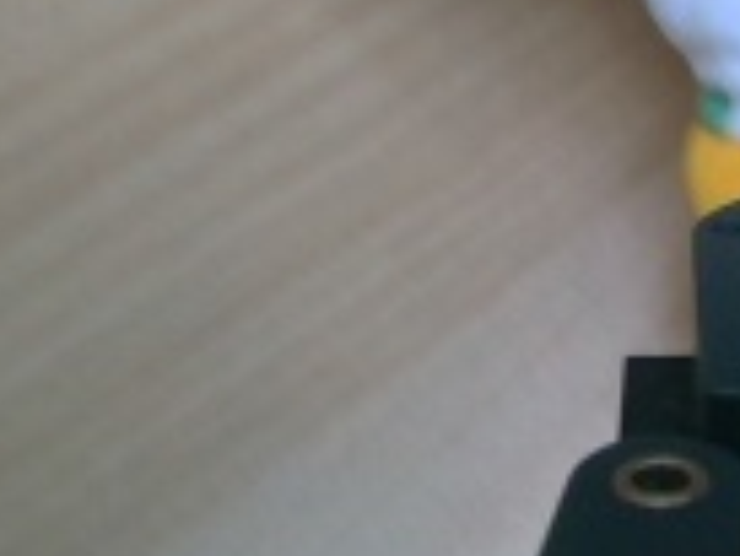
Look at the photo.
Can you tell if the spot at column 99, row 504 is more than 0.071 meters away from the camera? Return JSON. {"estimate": true}
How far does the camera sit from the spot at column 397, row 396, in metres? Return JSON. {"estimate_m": 0.170}
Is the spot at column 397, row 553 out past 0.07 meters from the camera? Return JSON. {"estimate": true}
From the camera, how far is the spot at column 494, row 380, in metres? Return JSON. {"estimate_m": 0.168}
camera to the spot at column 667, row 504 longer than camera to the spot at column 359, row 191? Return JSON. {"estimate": false}
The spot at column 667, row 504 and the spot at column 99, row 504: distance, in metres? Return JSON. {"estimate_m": 0.117}
